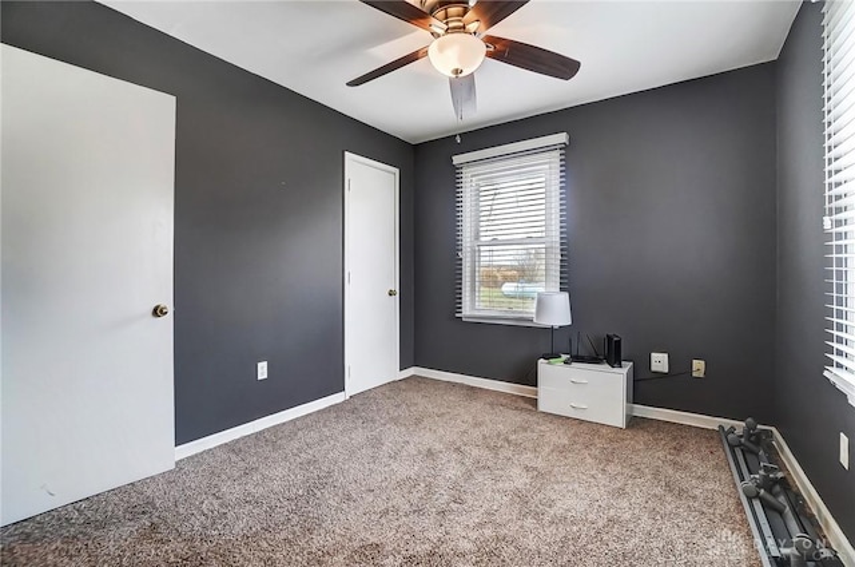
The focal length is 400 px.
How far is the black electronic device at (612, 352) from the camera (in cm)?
279.5
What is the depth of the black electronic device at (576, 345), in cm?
302.8
